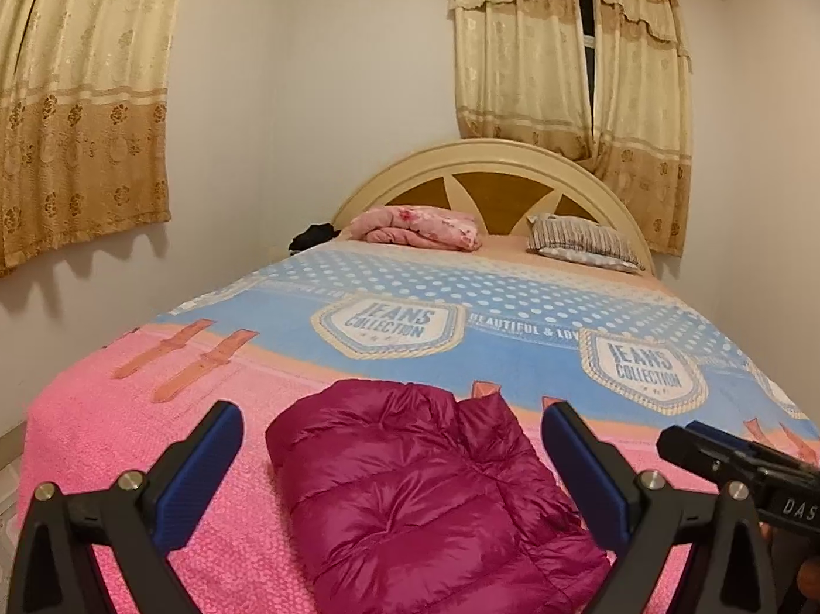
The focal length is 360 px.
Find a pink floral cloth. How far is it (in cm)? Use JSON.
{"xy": [426, 227], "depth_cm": 145.6}
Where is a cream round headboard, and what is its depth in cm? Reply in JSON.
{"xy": [494, 180], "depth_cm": 179.1}
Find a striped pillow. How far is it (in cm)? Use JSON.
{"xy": [550, 230], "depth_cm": 155.1}
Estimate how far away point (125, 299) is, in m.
1.252
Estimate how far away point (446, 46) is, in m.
1.673
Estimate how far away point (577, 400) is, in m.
0.519
